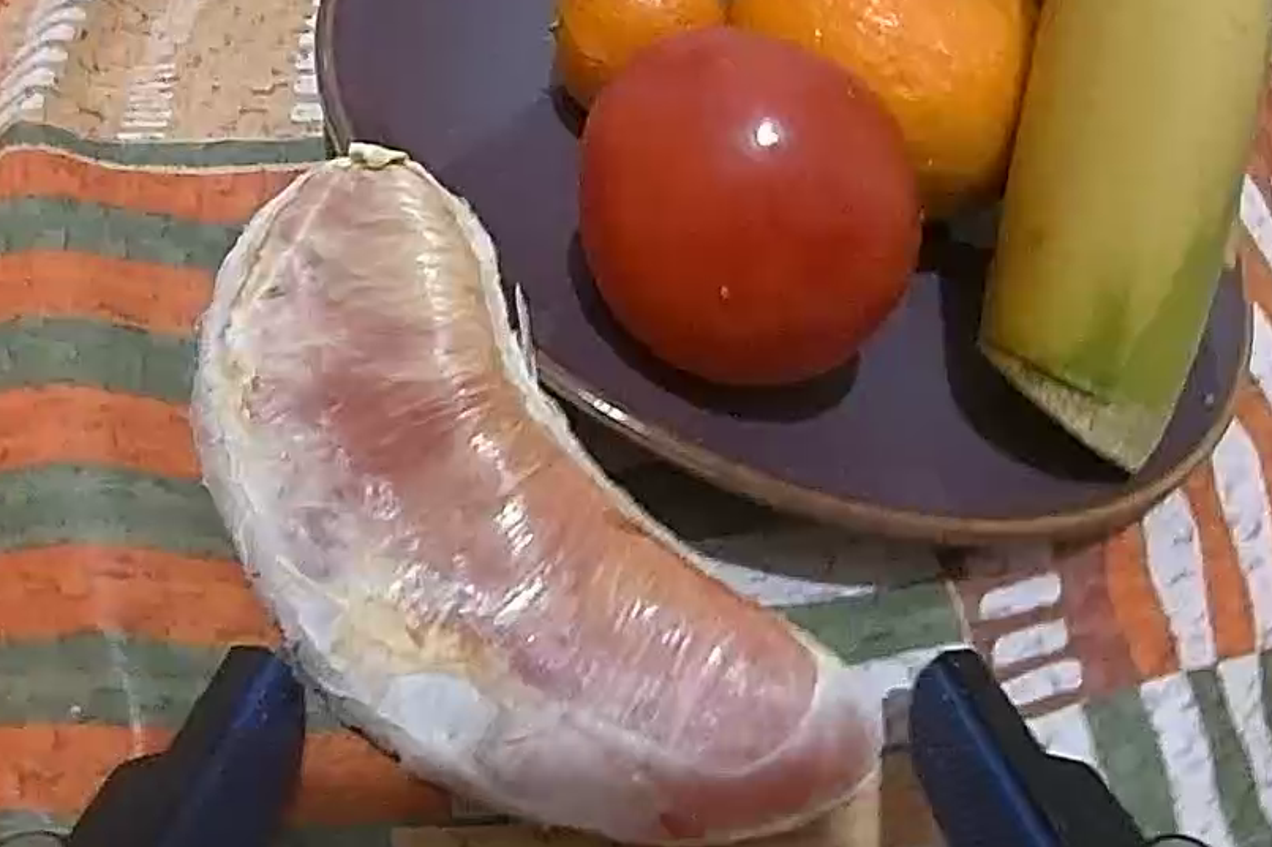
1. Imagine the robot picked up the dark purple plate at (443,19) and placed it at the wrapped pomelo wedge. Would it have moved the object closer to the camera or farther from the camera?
closer
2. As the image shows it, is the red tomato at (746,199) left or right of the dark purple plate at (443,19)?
right
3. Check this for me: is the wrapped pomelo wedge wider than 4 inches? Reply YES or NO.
NO
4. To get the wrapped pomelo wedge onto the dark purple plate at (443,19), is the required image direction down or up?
up
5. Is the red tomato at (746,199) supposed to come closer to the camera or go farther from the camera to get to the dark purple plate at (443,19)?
farther
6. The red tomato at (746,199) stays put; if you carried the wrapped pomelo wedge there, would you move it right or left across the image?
right
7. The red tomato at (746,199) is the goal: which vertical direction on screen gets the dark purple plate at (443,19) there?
down
